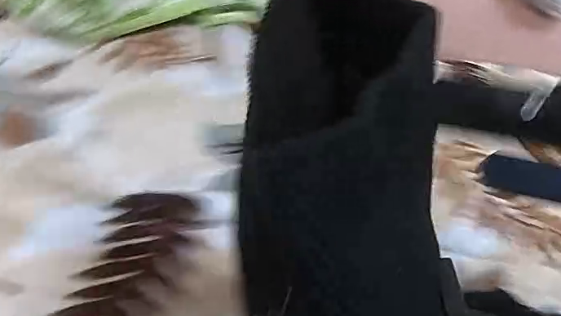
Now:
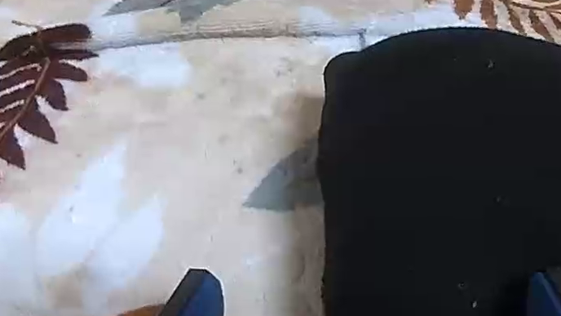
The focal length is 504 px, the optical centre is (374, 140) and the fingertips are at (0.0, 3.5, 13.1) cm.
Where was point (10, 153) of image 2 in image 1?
[142, 303]
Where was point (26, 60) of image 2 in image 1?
[144, 216]
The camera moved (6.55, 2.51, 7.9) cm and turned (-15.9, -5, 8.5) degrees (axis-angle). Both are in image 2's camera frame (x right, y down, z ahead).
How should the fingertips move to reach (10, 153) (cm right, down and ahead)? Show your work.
Same point in image 1: (142, 303)
Lens distortion: too large to triangulate
Depth ≈ 17.1 cm
Right of the camera ≈ -15.3 cm
Down from the camera ≈ 0.6 cm
Offset = (right, down, depth) − fingertips = (-15.3, 0.6, 17.1) − (0.0, 3.5, 13.1) = (-15.3, -2.9, 4.0) cm
Would the fingertips close on that exact spot? no
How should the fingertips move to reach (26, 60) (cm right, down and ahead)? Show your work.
Same point in image 1: (144, 216)
Lens distortion: too large to triangulate
Depth ≈ 20.6 cm
Right of the camera ≈ -17.4 cm
Down from the camera ≈ -4.0 cm
Offset = (right, down, depth) − fingertips = (-17.4, -4.0, 20.6) − (0.0, 3.5, 13.1) = (-17.4, -7.5, 7.5) cm
Would the fingertips close on that exact spot? no
